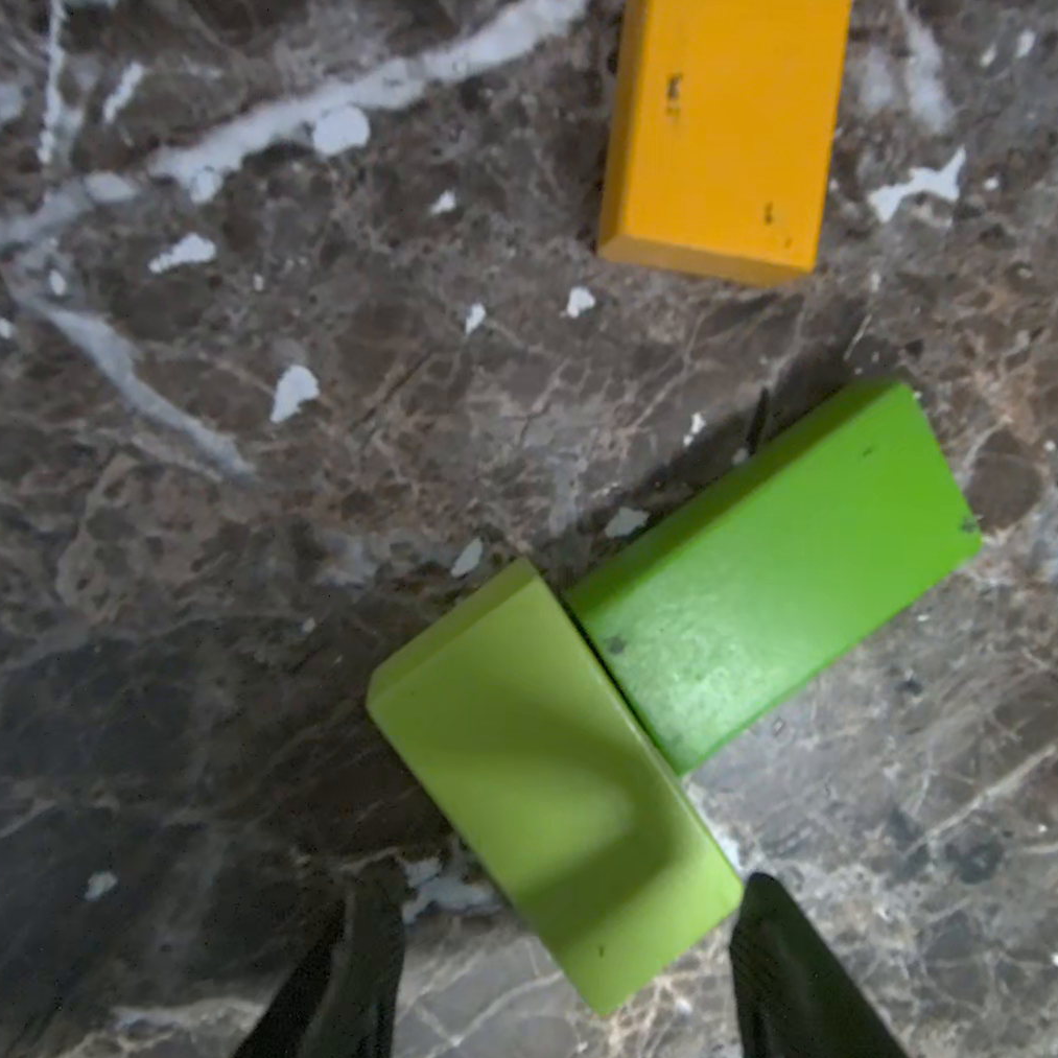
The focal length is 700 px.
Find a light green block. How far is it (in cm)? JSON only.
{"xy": [499, 711], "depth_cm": 10.0}
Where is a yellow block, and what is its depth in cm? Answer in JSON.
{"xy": [735, 27], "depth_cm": 9.5}
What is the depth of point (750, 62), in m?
0.095
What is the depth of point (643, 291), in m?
0.112
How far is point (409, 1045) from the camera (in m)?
0.119
